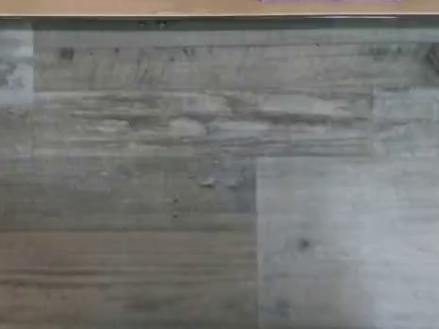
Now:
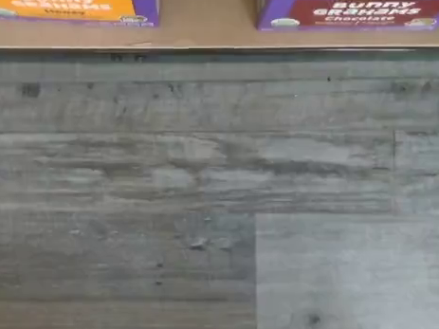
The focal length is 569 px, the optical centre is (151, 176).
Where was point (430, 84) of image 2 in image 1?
[402, 48]
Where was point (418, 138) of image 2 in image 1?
[391, 94]
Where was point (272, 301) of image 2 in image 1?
[270, 229]
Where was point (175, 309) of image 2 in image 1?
[189, 237]
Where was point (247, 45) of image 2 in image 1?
[251, 13]
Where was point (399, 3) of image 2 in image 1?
out of view
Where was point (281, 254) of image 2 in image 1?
[277, 191]
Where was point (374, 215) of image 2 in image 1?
[354, 158]
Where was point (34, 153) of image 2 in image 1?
[70, 107]
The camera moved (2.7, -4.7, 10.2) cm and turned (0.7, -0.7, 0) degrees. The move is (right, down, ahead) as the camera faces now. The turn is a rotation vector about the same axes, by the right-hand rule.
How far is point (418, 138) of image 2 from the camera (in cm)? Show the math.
Match in image 1: (391, 94)
Lens distortion: small
With the camera's turn undone = (391, 94) rotated by (-0.7, 0.7, 0) degrees = (399, 101)
Disparity in y = 101 - 138 = -37 px
Pixels from centre = 101 - 176 = -75 px
Depth = (focal length * move down - pixels from centre * move ahead) / disparity = (569 * (-4.7) - (-75) * 10.2) / (-37) = (-2674.3 - (-765)) / (-37) = -1909.3 / (-37) = 51.6 cm
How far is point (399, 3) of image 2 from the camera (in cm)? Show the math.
Match in image 1: out of view, so can't triangulate
Estimated depth: about 38.3 cm
